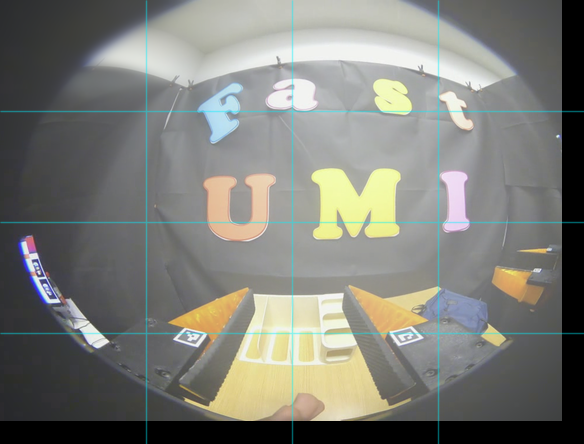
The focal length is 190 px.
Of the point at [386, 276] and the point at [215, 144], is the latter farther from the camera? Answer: yes
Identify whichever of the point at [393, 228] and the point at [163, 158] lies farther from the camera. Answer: the point at [163, 158]
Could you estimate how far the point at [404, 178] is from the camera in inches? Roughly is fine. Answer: 21 inches
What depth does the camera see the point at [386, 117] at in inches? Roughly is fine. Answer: 21 inches
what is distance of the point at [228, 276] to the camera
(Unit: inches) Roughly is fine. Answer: 26 inches
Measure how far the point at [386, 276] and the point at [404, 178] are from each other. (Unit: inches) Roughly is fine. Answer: 16 inches
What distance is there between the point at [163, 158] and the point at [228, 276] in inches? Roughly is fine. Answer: 25 inches
